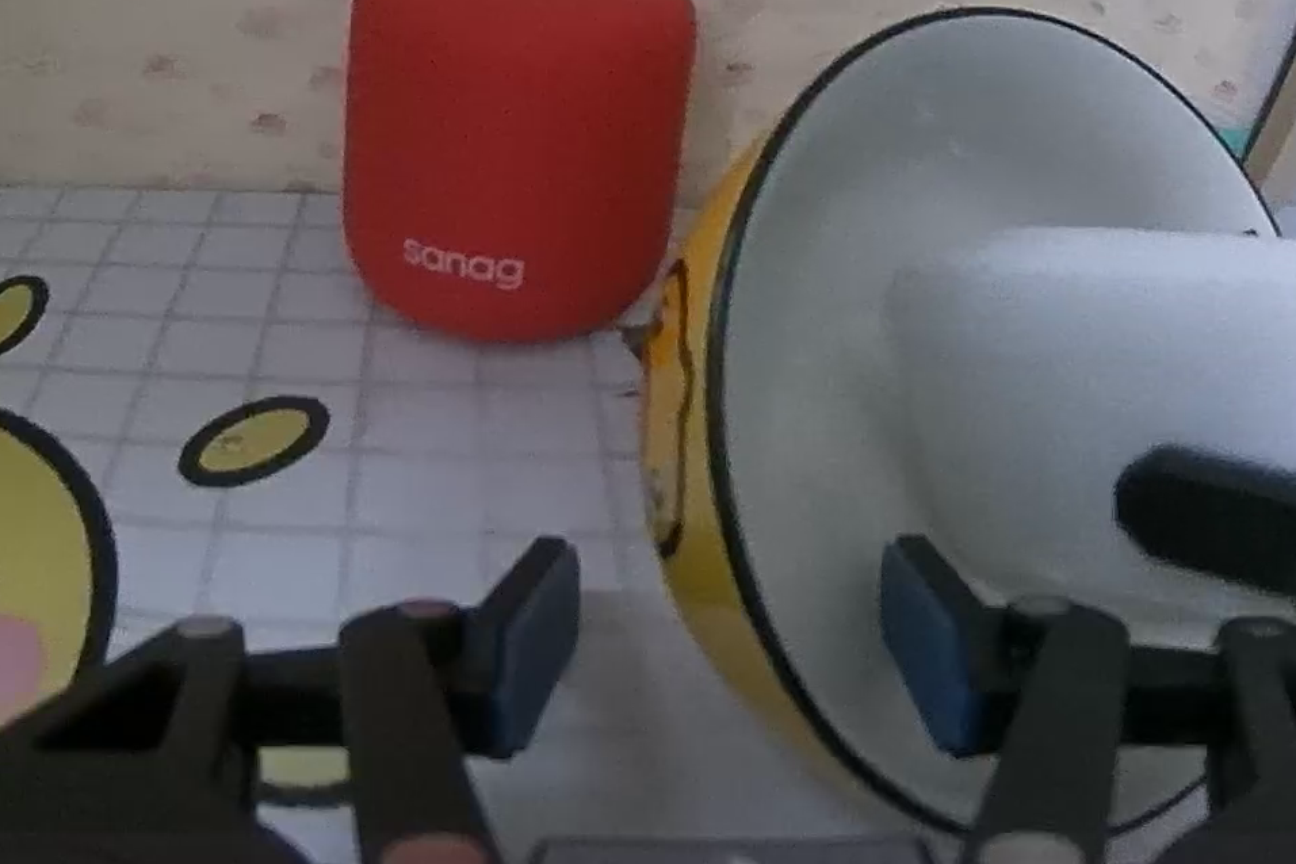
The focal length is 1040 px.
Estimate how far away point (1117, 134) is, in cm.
16.0
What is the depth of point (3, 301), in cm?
19.8
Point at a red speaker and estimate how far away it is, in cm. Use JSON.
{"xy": [516, 73], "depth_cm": 18.6}
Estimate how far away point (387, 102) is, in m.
0.191
